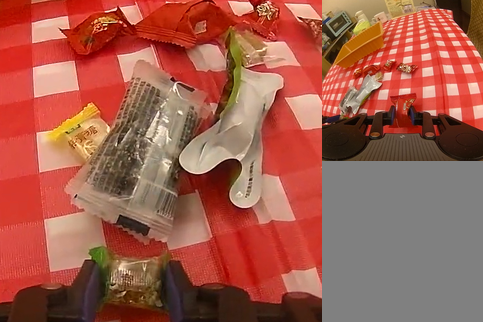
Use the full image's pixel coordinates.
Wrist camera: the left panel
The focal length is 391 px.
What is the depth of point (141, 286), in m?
0.141
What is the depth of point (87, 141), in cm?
20.1
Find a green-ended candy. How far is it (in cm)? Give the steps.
Position in the image: (132, 286)
Opposite edges: (124, 306), (129, 257)
Size in pixels = sqrt((129 - 124)**2 + (306 - 257)**2) = 49 px
Real size ~ 1.9 cm
Distance from the camera = focal length * real size / size in pixels = 391 * 1.9 / 49 = 15.2 cm
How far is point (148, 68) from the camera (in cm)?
20.7
